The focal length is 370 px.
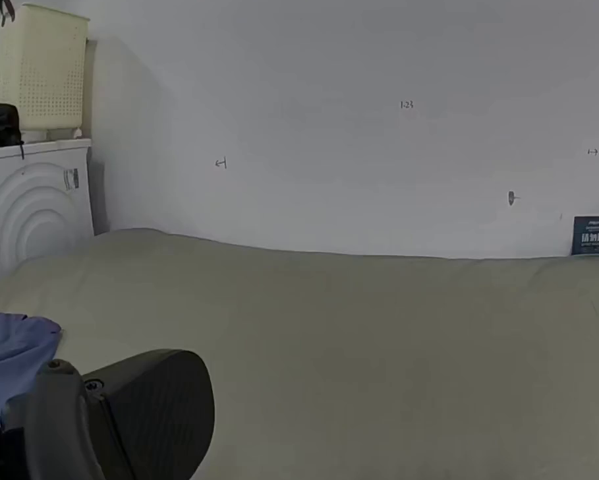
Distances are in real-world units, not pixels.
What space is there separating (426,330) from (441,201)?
53.2 cm

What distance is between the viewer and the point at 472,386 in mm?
494

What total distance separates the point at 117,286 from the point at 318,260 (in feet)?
1.844

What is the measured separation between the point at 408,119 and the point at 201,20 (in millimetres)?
825

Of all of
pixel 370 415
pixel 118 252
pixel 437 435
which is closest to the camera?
pixel 437 435

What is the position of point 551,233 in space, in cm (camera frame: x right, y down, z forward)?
(76.9, 0.4, 97.8)

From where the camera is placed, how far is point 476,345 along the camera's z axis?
0.592 meters

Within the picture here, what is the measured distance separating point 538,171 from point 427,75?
456 mm

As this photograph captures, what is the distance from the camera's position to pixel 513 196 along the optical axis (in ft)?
3.249

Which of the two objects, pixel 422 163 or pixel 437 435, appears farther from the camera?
pixel 422 163

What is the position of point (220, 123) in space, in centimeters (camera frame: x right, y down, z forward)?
(-28.6, -38.1, 125.1)

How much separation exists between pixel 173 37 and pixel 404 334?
1263 mm

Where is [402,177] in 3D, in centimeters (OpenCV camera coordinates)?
(31.0, -18.7, 109.0)

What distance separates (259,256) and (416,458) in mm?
826

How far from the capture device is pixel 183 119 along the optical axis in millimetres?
1300

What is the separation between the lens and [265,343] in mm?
672

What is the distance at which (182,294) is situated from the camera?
88.3cm

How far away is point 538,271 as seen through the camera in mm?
851

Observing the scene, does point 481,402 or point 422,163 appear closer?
point 481,402

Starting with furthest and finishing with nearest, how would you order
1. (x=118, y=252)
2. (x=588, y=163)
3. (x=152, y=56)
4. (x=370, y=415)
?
(x=152, y=56)
(x=118, y=252)
(x=588, y=163)
(x=370, y=415)

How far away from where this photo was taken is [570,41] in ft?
2.612

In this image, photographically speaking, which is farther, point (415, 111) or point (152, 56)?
point (152, 56)

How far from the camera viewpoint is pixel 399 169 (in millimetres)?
1086
